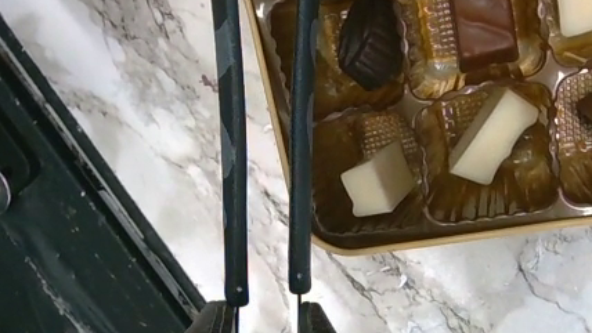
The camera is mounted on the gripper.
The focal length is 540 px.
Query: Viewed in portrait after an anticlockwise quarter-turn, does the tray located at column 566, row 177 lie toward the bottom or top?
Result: top
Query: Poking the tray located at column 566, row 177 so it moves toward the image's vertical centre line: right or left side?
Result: right
